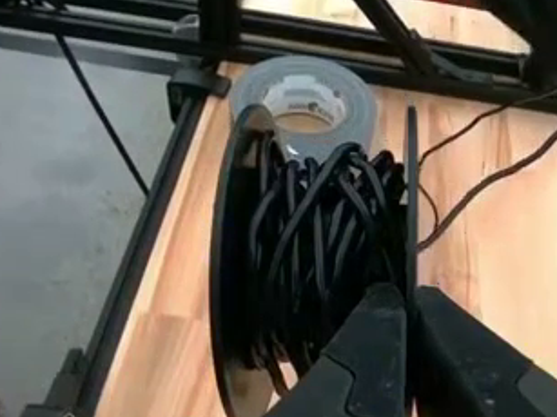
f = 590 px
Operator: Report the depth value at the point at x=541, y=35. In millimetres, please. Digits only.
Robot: 246
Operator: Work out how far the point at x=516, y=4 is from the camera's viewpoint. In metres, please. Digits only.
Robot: 0.252
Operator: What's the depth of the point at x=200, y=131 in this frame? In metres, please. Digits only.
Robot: 0.579
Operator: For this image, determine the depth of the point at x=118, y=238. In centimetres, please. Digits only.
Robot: 143.1
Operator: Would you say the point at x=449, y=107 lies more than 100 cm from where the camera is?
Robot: Nope
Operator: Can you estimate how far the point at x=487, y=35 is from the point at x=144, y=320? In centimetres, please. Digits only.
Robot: 52.4
